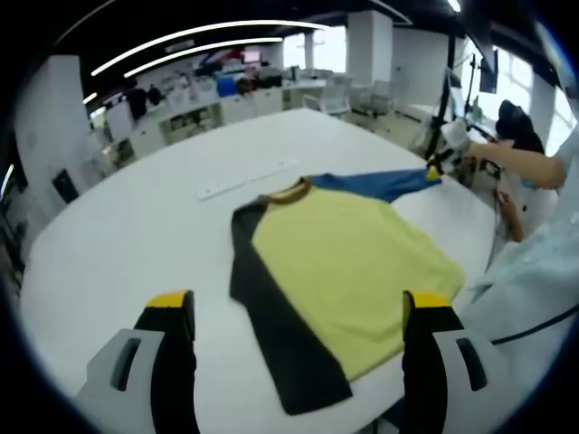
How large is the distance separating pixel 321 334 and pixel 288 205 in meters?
0.273

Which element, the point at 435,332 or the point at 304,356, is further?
the point at 304,356

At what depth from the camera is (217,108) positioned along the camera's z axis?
78.51 inches

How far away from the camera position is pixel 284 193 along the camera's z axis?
1.486 ft

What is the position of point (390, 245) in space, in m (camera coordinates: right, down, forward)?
(0.177, 0.064, 0.331)

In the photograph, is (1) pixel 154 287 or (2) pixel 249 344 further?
(1) pixel 154 287

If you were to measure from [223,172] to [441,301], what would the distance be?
0.585 m

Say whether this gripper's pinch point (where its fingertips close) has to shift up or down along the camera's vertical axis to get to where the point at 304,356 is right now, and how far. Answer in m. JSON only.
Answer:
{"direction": "down", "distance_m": 0.140}

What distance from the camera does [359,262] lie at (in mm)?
312

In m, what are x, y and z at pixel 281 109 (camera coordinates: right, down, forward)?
(-0.198, -1.327, 2.249)

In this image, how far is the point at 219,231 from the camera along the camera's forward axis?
377mm

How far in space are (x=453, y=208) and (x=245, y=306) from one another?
1.821 feet

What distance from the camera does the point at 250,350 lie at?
211 millimetres

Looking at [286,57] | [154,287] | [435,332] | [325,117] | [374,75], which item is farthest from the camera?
[286,57]

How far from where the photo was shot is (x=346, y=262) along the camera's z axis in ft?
1.029

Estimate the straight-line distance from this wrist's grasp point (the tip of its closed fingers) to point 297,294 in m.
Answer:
0.169

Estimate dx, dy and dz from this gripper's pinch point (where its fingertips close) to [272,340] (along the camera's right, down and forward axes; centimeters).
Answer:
(-3.0, 12.4, 9.3)

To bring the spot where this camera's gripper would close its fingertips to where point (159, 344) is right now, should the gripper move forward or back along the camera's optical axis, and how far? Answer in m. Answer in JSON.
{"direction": "back", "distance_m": 0.075}

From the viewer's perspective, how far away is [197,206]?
1.431 ft

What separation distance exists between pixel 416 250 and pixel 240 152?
0.614 metres

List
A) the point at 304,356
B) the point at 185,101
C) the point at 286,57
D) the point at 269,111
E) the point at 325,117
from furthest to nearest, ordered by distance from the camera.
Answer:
the point at 286,57 → the point at 269,111 → the point at 185,101 → the point at 325,117 → the point at 304,356

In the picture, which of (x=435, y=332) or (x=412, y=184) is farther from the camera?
(x=412, y=184)

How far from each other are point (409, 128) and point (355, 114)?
1.168 meters

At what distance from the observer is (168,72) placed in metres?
3.386

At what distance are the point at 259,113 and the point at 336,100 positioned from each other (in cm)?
95.3

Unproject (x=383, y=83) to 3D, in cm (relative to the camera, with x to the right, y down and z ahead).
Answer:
(162.1, -241.4, 275.8)

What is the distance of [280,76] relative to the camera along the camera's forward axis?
2121 millimetres
